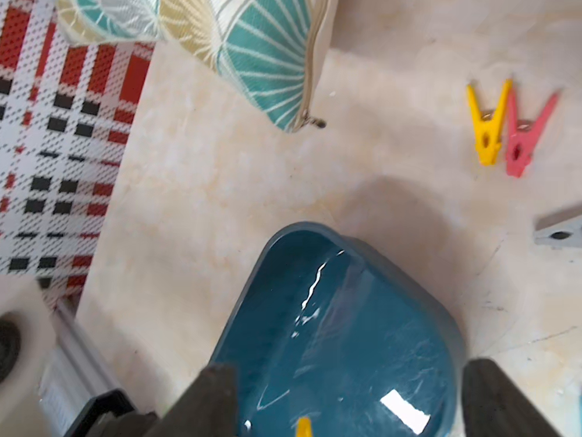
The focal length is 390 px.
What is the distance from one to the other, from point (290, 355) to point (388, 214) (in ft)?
0.473

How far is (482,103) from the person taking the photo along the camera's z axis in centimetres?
26.0

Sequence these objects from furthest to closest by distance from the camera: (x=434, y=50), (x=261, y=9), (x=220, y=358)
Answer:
(x=220, y=358)
(x=434, y=50)
(x=261, y=9)

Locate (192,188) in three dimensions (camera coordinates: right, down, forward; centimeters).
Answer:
(-10.9, -3.4, 46.5)

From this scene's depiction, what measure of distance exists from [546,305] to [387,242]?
0.378 feet

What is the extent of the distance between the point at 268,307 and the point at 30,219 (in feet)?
1.378

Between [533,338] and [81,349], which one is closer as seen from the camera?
[533,338]

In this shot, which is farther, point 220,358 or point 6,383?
point 220,358

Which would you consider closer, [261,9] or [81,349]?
[261,9]

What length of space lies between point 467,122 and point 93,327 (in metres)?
0.535

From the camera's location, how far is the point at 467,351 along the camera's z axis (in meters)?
0.263

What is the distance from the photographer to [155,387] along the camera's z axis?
1.587ft

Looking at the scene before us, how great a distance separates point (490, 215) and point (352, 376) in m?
0.156

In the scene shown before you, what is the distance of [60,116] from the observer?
555 mm

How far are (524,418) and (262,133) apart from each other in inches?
13.97

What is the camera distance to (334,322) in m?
0.327

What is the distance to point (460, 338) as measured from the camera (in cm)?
25.4

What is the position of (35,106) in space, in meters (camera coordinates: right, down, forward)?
(-0.320, -0.136, 0.533)

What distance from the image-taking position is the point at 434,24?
0.285m

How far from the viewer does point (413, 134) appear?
0.294m

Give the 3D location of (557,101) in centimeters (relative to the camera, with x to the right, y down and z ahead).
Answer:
(17.2, -7.0, 22.6)

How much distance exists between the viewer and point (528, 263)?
0.787 feet

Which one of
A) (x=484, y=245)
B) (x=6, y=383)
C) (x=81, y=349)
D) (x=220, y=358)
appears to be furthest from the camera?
(x=81, y=349)
